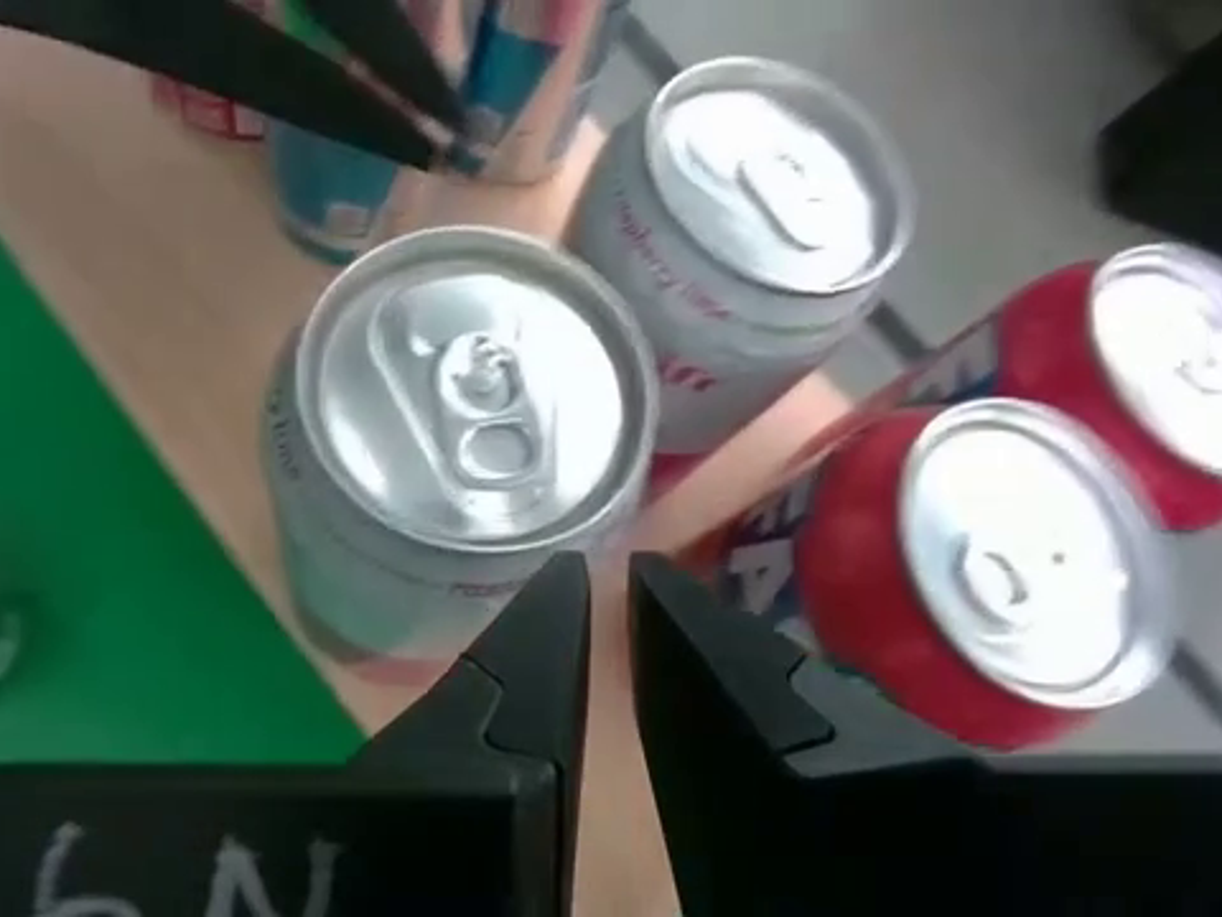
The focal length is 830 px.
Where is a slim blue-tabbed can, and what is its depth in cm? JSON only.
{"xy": [546, 39], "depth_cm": 22.8}
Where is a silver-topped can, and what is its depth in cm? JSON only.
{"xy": [462, 419], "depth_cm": 11.8}
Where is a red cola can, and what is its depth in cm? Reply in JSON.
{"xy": [953, 559], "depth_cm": 13.4}
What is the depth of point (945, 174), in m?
1.79
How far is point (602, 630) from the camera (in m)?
0.24
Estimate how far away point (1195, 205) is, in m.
1.83
